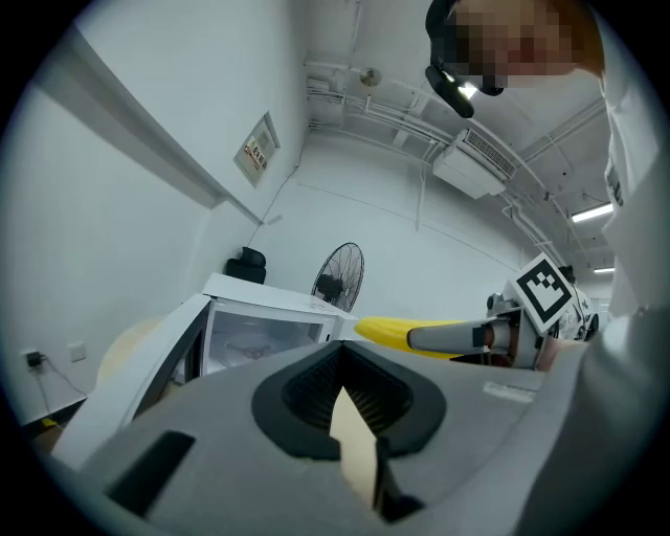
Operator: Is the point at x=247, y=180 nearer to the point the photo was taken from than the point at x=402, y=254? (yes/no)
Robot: Yes
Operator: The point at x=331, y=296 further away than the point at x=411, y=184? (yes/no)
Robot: No
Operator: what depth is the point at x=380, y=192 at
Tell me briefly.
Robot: Roughly 1.89 meters.
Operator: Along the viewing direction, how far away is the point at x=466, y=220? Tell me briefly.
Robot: Approximately 1.97 meters.
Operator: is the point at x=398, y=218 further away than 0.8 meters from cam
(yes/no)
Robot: Yes
